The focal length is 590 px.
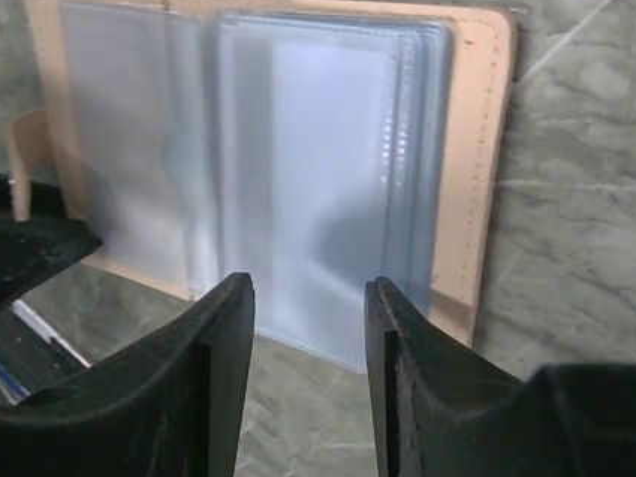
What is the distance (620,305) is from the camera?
0.452 ft

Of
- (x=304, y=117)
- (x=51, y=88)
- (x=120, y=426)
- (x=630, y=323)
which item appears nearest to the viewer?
(x=120, y=426)

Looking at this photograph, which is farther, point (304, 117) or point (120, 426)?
point (304, 117)

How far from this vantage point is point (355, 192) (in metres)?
0.161

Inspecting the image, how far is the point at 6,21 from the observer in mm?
227

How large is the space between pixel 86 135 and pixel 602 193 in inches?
6.62

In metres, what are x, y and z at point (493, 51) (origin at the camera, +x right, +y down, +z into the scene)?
(0.039, -0.042, 0.129)

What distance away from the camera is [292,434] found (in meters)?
0.218

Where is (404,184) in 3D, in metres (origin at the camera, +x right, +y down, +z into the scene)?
(0.023, -0.014, 0.152)

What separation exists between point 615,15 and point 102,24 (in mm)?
150

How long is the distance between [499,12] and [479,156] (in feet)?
0.107

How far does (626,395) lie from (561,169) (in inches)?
4.38

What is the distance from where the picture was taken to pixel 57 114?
0.211 meters

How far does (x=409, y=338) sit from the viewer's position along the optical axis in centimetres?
9.8

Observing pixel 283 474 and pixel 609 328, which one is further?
pixel 283 474

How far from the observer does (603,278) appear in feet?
0.452

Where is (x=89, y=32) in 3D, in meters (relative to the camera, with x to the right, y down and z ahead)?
(-0.075, -0.068, 0.190)

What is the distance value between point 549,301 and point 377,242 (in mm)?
47

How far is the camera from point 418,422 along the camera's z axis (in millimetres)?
70

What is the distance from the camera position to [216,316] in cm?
11.2

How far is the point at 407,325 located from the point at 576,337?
0.210ft

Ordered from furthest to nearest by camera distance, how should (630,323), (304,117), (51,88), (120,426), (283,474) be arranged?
(283,474) > (51,88) > (304,117) > (630,323) > (120,426)

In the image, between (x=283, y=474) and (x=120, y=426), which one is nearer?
(x=120, y=426)
